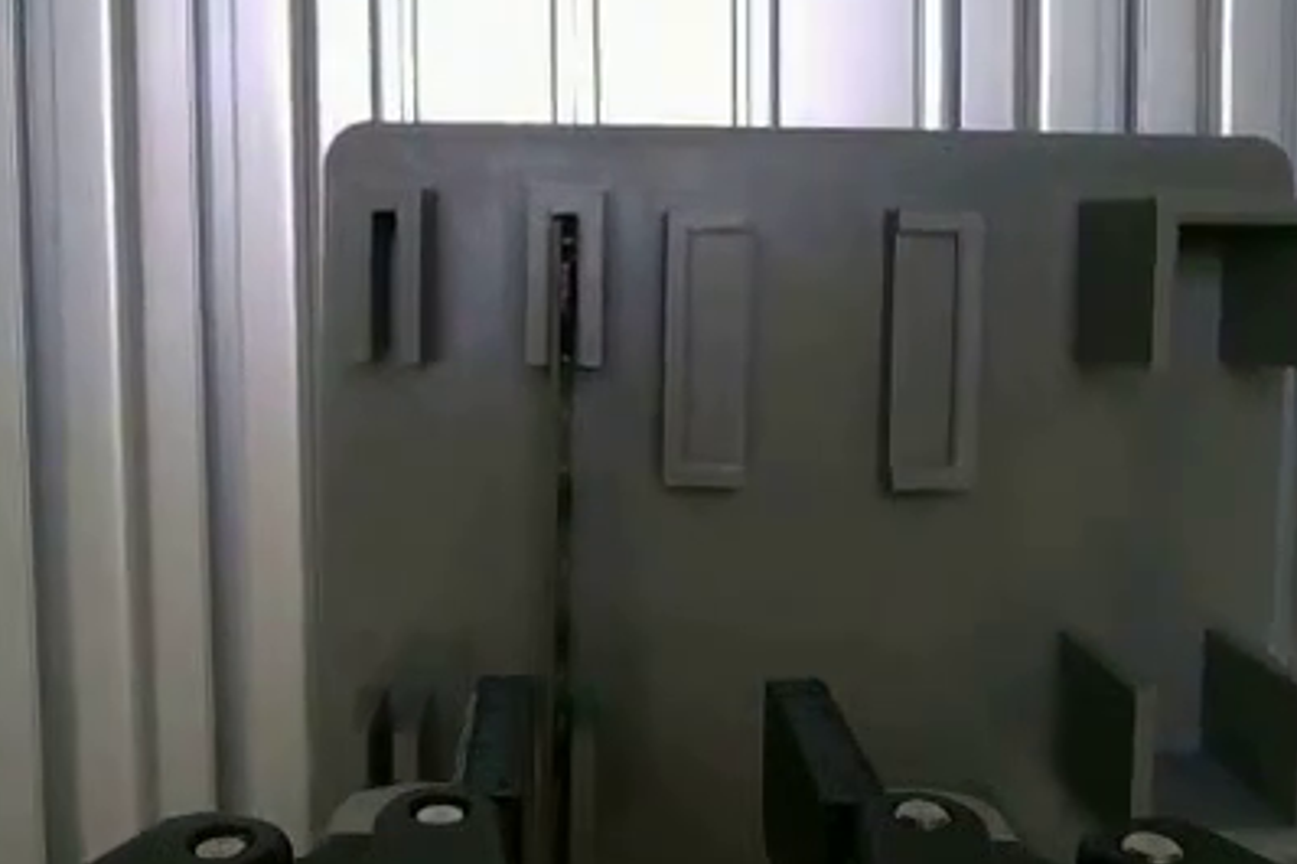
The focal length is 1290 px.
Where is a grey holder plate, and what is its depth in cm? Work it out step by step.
Location: (923, 441)
Opposite edges: (317, 587), (1279, 600)
Size in the image = sqrt((1279 - 317)**2 + (600 - 587)**2) = 962 px
Physical size ~ 21.0 cm
Distance = focal length * physical size / size in the image = 1290 * 21.0 / 962 = 28.2 cm
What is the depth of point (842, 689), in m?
0.278
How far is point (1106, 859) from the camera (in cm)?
10.0
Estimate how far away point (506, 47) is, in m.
0.280
